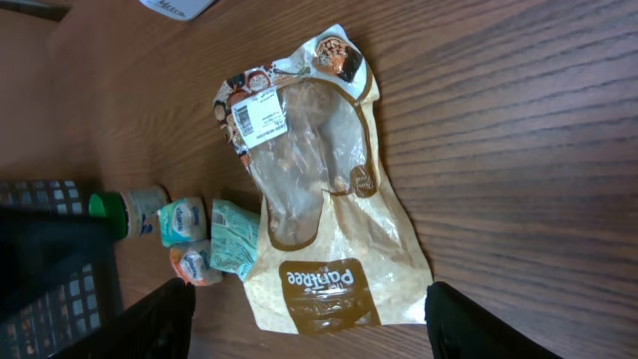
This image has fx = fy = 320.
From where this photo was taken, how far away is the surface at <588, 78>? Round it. Its depth is about 16 cm.
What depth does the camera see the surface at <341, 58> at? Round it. The surface at <341, 58> sits about 23 cm away.
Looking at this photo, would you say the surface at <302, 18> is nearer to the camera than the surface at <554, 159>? no
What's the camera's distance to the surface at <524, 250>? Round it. Somewhere near 19 cm.
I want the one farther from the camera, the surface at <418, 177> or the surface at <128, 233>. I'd go with the surface at <128, 233>.
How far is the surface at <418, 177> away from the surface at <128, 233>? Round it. Around 38 cm.
